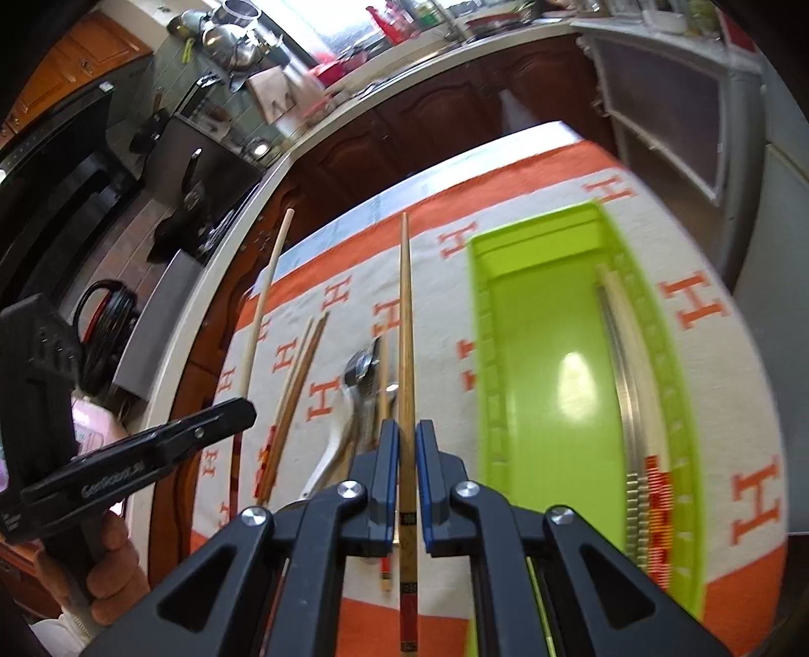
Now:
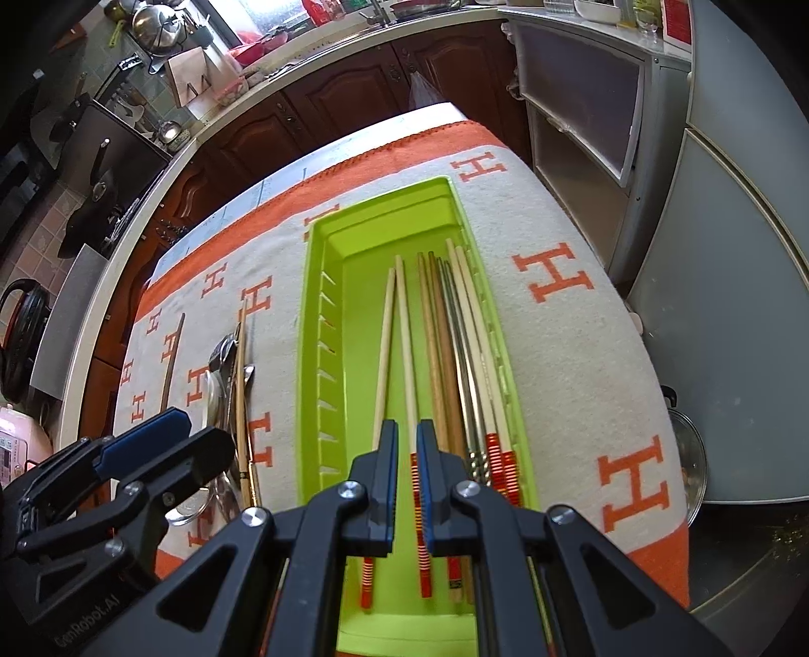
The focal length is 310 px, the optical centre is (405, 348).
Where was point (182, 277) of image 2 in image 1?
[295, 288]
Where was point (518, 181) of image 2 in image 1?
[649, 206]
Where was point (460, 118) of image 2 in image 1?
[578, 138]
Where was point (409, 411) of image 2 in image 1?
[579, 434]
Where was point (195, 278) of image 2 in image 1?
[312, 290]
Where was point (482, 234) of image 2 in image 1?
hidden
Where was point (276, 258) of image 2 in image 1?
[414, 274]
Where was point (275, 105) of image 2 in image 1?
[370, 123]
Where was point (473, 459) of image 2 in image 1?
[639, 480]
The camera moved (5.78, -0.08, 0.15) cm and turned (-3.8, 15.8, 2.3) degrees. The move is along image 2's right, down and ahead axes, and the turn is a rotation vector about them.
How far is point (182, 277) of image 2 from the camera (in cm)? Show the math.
Same point in image 1: (295, 288)
Lens distortion: too large to triangulate
Depth by eye ≈ 39.7 cm
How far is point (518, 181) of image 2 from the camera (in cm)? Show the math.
Same point in image 1: (649, 206)
Lens distortion: too large to triangulate
Depth by eye ≈ 24.4 cm
